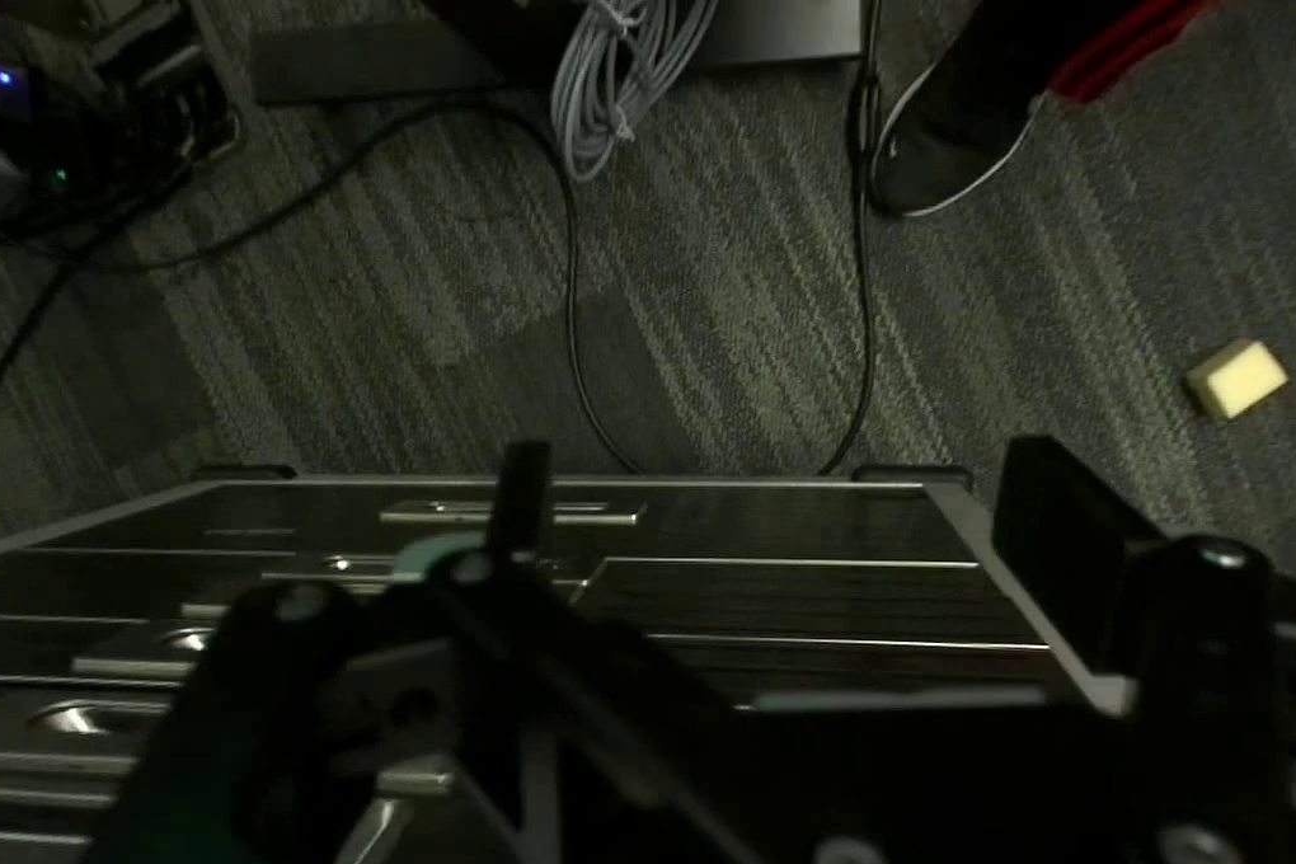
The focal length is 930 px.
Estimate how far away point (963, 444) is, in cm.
96.8
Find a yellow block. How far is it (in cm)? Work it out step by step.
Location: (1242, 380)
Edges: (1217, 352), (1253, 404)
Size in the image = √((1253 − 1217)² + (404 − 352)²) = 63 px
Real size ≈ 6.0 cm
Depth = focal length × real size / size in the image = 930 × 6.0 / 63 = 88.6 cm
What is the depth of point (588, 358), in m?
1.026
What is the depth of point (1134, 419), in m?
0.939
